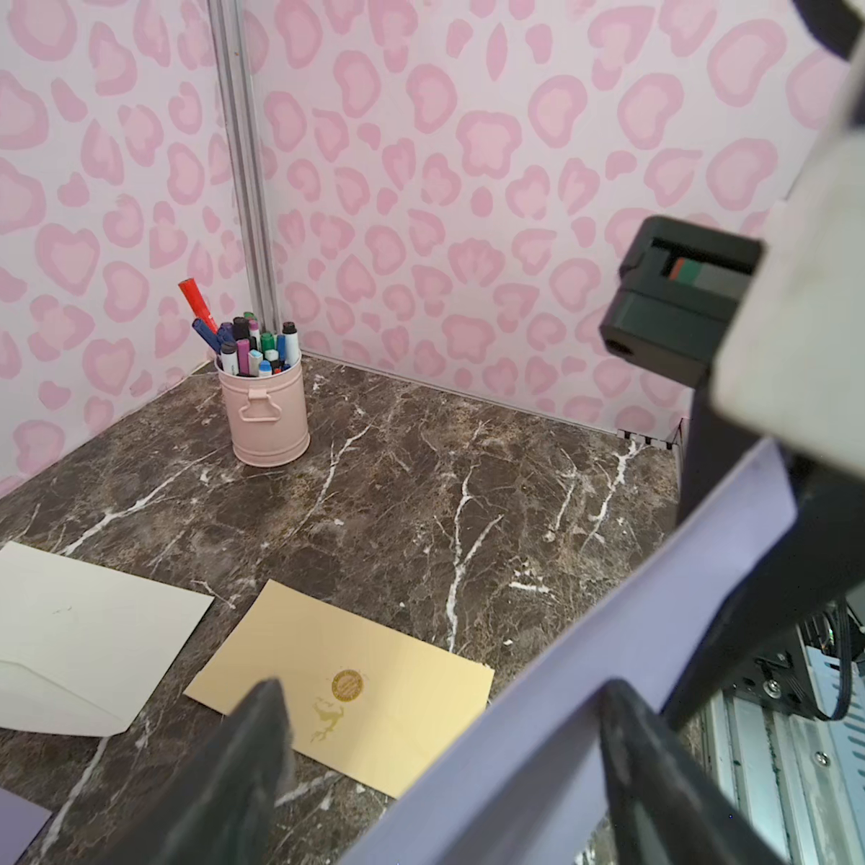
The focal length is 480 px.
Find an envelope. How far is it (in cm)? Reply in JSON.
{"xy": [47, 646], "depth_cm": 39.3}
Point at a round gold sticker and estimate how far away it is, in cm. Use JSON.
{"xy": [350, 680], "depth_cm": 39.1}
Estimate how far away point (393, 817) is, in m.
0.083
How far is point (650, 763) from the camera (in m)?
0.077
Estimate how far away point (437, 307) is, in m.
0.789
